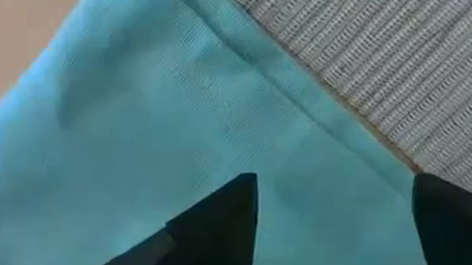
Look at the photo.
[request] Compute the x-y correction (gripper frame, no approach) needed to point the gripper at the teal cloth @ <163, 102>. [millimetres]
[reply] Go 46 mm left and 21 mm up.
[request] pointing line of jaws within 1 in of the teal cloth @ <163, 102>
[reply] no
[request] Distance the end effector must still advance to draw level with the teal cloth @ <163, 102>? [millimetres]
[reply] Around 11 mm to go.
